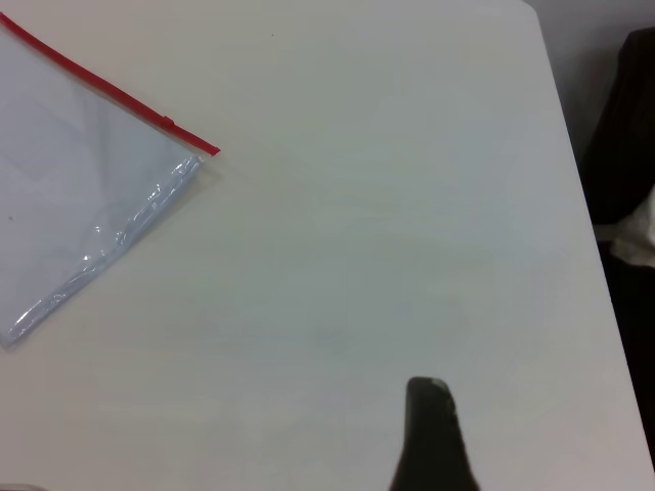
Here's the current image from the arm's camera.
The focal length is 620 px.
<question>Could you estimate how far the surface at <536, 472> is from the camera?
A) 45.3 centimeters
B) 26.5 centimeters</question>
<answer>A) 45.3 centimeters</answer>
<question>depth of the surface at <351, 341>
A) 10.6 centimeters
B) 49.6 centimeters
C) 22.9 centimeters
D) 4.9 centimeters</question>
<answer>B) 49.6 centimeters</answer>
<question>Find the distance between the surface at <14, 463> and the camera.
A) 43.6 centimeters
B) 63.0 centimeters
C) 91.1 centimeters
D) 131.6 centimeters</question>
<answer>A) 43.6 centimeters</answer>
<question>Could you work out the distance between the surface at <14, 463> and the surface at <536, 472>?
A) 57.5 centimeters
B) 15.2 centimeters
C) 23.7 centimeters
D) 36.9 centimeters</question>
<answer>D) 36.9 centimeters</answer>
<question>Check whether the distance from the camera to the surface at <200, 26> is below 200 centimeters.
A) Yes
B) No</question>
<answer>A) Yes</answer>
<question>How far is the surface at <264, 406> located from the surface at <200, 26>?
A) 87.1 centimeters
B) 181.4 centimeters
C) 20.1 centimeters
D) 41.8 centimeters</question>
<answer>D) 41.8 centimeters</answer>
<question>From the surface at <351, 341>, how far is the surface at <261, 166>?
A) 18.9 centimeters
B) 13.0 centimeters
C) 40.3 centimeters
D) 27.6 centimeters</question>
<answer>A) 18.9 centimeters</answer>
